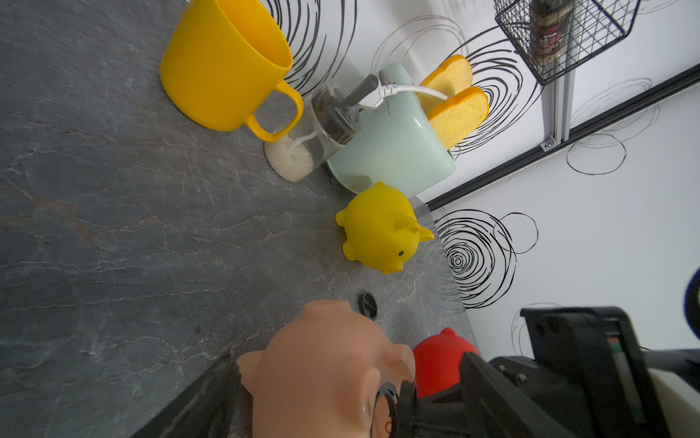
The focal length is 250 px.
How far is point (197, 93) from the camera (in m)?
0.21
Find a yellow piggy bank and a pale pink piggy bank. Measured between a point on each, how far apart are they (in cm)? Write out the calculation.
Yellow piggy bank: at (385, 233), depth ≈ 31.3 cm
Pale pink piggy bank: at (314, 379), depth ≈ 13.5 cm
Gap across the image ≈ 9.4 cm
Depth gap = 31.3 - 13.5 = 17.8 cm
Straight-line distance = sqrt(gap across the image^2 + depth gap^2) = sqrt(9.4^2 + 17.8^2) = 20.1 cm
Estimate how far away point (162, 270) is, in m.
0.17
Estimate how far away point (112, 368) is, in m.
0.14
